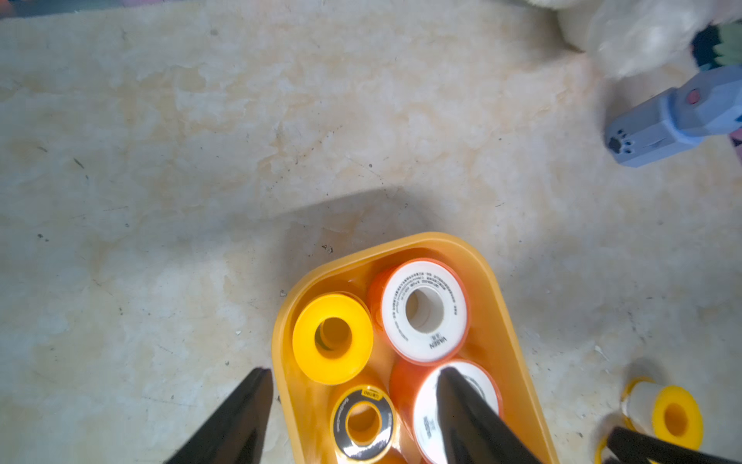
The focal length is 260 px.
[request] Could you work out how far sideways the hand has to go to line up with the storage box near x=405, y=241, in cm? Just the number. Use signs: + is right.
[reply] 3.1
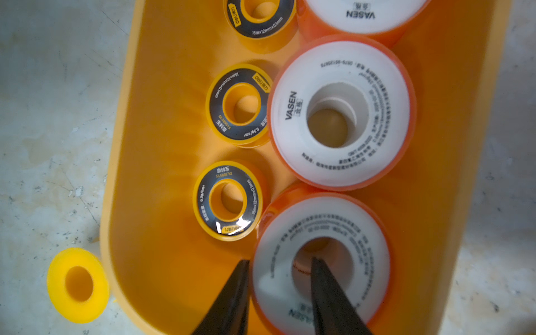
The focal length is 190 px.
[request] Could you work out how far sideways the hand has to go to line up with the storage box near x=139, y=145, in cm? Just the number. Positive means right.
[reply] -7.5
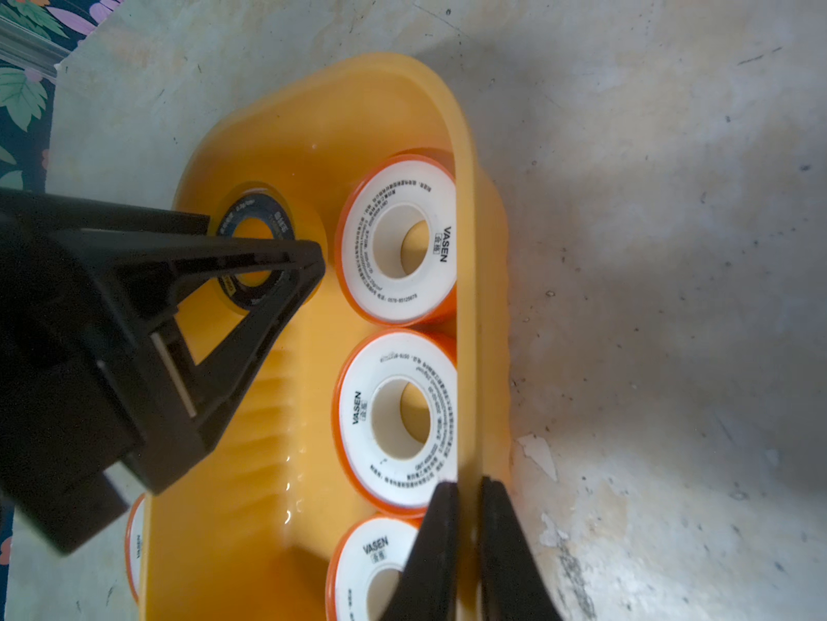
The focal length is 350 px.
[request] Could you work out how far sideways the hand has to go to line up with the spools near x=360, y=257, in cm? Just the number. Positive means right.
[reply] -4.2
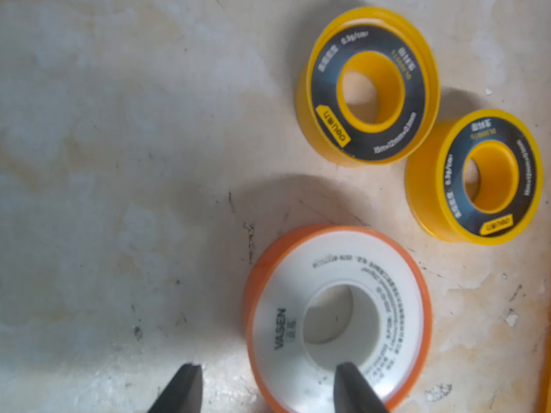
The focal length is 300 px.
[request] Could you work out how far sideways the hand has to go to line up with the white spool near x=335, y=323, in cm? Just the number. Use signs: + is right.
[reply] 2.7
